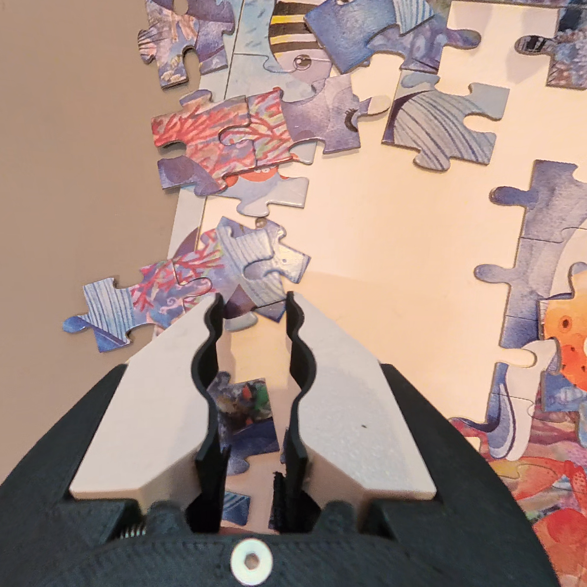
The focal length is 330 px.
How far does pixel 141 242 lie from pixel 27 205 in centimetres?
6.4

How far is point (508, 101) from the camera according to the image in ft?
0.563

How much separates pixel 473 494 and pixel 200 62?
20.0cm

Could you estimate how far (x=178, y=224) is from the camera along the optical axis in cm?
16.1

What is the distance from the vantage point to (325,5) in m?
0.175

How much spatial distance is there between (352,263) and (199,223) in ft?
0.245

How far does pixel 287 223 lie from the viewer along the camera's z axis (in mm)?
162

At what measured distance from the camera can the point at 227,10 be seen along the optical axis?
17.4 centimetres

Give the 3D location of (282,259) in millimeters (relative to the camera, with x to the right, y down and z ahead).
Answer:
(-7, -15, 159)

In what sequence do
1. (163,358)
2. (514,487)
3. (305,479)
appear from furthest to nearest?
1. (514,487)
2. (163,358)
3. (305,479)

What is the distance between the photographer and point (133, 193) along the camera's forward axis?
0.163 metres

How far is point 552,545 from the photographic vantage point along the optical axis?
0.144m

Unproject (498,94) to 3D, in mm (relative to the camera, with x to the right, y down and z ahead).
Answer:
(87, -85, 171)

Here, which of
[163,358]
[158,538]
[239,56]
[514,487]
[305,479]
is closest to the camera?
[158,538]

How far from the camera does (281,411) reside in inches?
5.87

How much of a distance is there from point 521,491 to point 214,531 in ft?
0.447

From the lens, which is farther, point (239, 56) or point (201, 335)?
point (239, 56)

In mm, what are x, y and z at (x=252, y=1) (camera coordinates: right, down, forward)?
(-22, -138, 176)

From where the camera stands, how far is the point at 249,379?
151 millimetres

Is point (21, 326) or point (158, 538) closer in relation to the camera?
point (158, 538)

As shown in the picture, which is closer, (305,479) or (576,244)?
(305,479)

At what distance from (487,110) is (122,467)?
0.197 m

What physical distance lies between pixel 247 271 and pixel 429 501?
11.9 cm
